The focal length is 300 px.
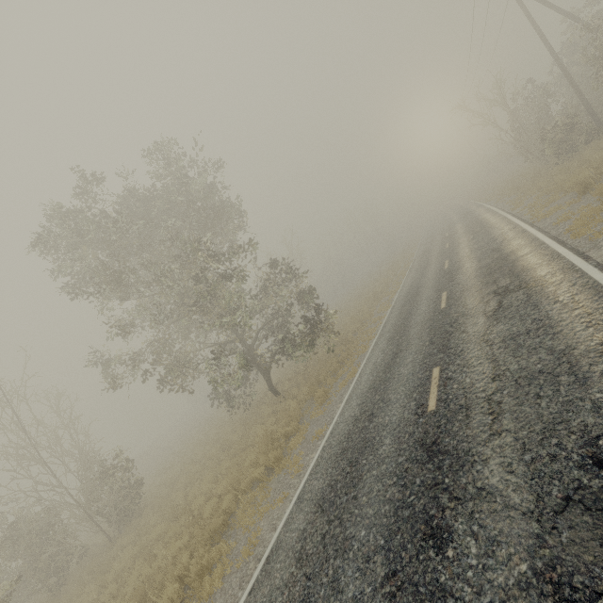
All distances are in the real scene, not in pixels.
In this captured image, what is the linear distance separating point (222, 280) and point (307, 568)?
929cm

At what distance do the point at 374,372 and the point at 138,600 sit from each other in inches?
353

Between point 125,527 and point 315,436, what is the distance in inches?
577

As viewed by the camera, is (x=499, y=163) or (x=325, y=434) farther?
(x=499, y=163)

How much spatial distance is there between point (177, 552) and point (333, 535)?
255 inches

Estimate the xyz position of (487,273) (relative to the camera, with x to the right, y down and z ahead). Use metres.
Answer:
(6.66, -0.99, 10.79)

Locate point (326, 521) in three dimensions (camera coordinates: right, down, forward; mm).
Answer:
(456, 4019, 5508)

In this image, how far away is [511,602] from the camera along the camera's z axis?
2.78 meters

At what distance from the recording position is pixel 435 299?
12391 mm

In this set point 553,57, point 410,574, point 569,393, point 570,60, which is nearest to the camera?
point 410,574

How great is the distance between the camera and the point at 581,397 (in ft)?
13.5

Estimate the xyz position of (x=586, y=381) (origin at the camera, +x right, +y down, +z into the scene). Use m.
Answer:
(4.05, 1.13, 4.28)

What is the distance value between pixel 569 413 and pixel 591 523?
1531 mm

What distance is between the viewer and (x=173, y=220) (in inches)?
538

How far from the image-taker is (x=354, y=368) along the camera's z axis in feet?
41.2

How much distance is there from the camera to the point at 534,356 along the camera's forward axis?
542cm

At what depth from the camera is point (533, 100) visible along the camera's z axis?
22.0 meters

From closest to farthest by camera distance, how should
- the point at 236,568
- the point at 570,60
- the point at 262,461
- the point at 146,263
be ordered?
1. the point at 236,568
2. the point at 262,461
3. the point at 146,263
4. the point at 570,60

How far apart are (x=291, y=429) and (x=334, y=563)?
6829 mm

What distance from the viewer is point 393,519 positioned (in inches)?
176

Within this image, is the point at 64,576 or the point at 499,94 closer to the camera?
the point at 64,576

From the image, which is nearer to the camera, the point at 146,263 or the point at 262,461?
the point at 262,461

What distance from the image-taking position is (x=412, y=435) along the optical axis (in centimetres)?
584
